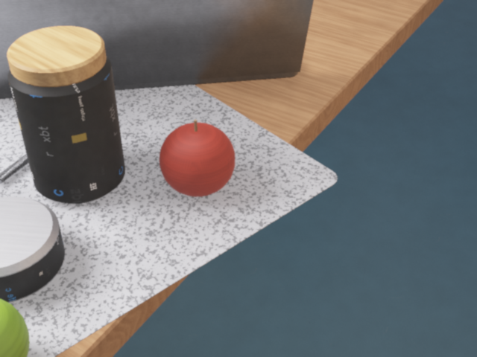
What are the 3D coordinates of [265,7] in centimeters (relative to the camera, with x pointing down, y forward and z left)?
(-15.9, 64.1, -2.5)

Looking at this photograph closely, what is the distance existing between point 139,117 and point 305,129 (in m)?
0.161

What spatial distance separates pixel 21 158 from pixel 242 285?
847 millimetres

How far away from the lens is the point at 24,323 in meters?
0.432

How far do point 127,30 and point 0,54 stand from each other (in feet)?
0.402

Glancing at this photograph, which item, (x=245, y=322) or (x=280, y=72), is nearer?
(x=280, y=72)

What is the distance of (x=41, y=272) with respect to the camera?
48.9cm

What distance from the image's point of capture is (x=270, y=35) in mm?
674

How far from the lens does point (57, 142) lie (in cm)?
52.8

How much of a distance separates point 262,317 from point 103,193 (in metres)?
0.817

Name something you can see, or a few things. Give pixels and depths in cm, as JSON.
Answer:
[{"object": "laptop", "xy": [174, 37], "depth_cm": 65.9}, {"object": "bolt", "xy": [13, 168], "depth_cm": 59.9}]

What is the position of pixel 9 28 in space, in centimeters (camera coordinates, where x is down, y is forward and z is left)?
(-13.5, 62.1, 20.6)

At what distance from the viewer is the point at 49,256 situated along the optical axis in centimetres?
49.2

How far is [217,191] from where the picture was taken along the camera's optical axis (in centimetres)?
57.0

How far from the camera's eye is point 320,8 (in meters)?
0.866

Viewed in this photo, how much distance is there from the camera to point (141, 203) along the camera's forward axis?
0.576 m

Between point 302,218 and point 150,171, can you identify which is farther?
point 302,218

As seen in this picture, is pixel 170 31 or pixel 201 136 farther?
pixel 170 31
